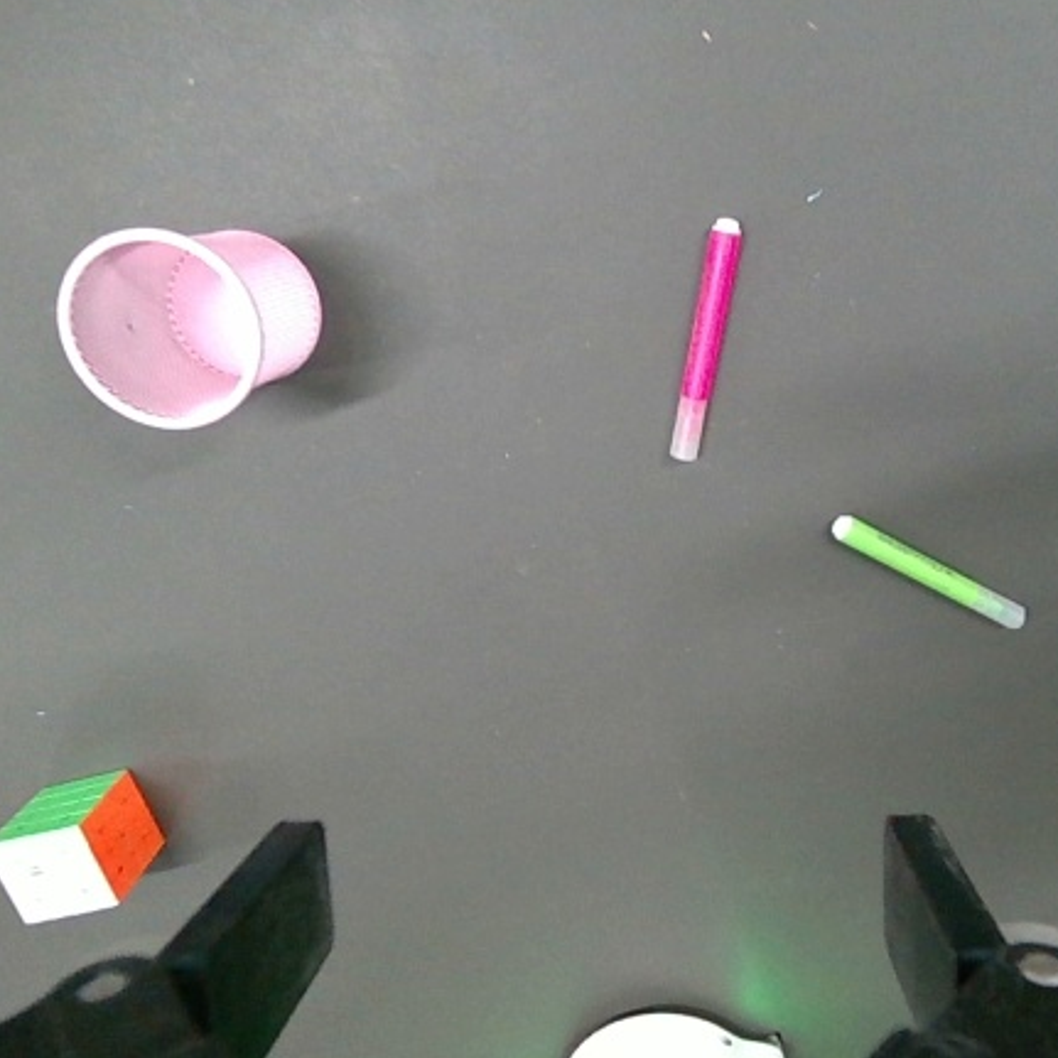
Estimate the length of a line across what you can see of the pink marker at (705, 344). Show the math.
Real span ≈ 13.5 cm
Edges: (684, 461), (728, 219)
Span in the image = √((728 − 684)² + (461 − 219)²) = 246 px
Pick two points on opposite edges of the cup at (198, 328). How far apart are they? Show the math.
Real span ≈ 11.8 cm
Edges: (60, 328), (317, 328)
Span in the image = 317 − 60 = 257 px
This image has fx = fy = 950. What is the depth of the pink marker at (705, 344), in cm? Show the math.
Distance = focal length × real span ÷ span in the image = 950 × 13.5 ÷ 246 = 52.1 cm
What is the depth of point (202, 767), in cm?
61.1
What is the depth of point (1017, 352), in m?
0.537
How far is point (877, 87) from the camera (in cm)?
49.2
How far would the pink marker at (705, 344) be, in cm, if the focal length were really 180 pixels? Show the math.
Distance = focal length × real span ÷ span in the image = 180 × 13.5 ÷ 246 = 9.9 cm
